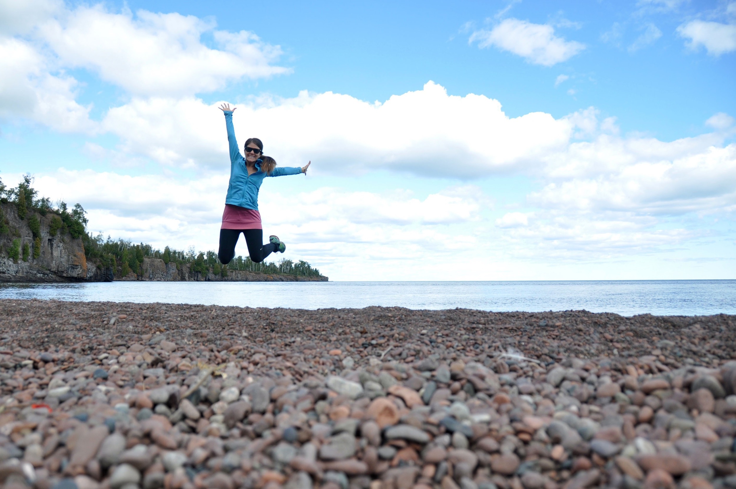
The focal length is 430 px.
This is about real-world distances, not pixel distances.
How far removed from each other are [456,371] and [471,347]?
5.14 ft

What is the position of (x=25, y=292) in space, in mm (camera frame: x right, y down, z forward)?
(-16839, 2368, 21391)

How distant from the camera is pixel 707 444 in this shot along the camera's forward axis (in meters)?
2.37

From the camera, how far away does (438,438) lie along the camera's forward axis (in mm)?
2561

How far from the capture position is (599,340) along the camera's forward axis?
5367 mm

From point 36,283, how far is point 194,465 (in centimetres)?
7936

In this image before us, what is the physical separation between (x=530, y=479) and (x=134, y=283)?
74620 mm

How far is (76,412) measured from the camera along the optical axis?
121 inches

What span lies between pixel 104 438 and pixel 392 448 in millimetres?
1700

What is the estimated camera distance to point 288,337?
6082 mm

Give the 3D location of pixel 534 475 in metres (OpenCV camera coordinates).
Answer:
(0.87, 1.21, 2.27)

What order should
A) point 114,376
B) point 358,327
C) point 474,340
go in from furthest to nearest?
point 358,327
point 474,340
point 114,376

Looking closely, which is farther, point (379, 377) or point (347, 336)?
point (347, 336)

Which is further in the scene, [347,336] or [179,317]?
[179,317]

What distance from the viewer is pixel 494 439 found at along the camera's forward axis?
2.59 m

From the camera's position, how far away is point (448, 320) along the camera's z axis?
710cm

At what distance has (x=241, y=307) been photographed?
9703mm

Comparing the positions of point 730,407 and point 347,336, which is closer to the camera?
point 730,407

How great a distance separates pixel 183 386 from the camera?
368 centimetres

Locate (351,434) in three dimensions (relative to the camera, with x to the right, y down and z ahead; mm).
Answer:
(-97, 1126, 2576)

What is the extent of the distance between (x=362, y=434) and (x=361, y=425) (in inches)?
2.1

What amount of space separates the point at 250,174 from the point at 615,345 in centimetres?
635

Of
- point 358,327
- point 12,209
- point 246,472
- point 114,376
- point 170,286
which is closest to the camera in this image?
point 246,472
